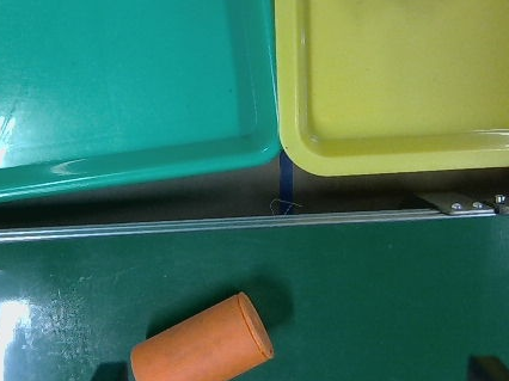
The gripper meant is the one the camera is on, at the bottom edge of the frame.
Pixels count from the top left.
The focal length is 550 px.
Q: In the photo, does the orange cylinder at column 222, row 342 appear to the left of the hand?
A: yes
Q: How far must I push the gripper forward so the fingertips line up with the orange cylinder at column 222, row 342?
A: Close to 7.2 in.
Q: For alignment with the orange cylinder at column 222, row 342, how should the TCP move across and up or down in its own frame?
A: The gripper should go 1.3 in left and 2.6 in down.
